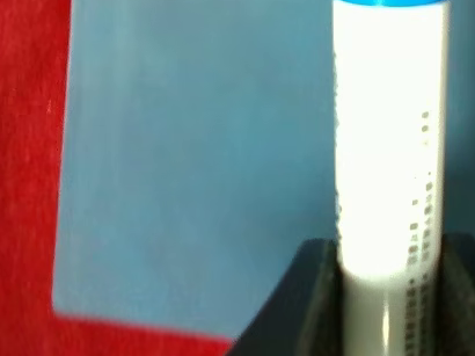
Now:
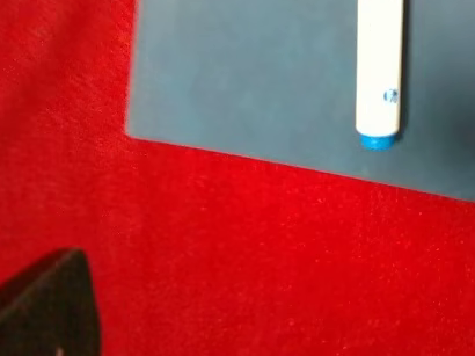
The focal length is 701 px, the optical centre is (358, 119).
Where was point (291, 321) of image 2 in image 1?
out of view
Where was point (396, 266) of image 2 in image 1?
out of view
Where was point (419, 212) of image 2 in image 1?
out of view
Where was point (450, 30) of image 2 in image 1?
out of view
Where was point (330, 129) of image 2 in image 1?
hidden
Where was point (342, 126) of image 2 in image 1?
hidden
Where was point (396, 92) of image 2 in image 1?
hidden
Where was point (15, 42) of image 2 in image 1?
out of view
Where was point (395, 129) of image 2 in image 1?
hidden
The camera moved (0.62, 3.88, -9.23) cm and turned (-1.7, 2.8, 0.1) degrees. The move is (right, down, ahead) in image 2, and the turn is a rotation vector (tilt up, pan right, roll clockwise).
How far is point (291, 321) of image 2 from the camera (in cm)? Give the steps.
Match in image 1: out of view, so can't triangulate
Depth by eye ≈ 33.2 cm
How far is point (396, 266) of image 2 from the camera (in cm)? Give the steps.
Match in image 1: out of view, so can't triangulate
Depth by eye ≈ 32.1 cm
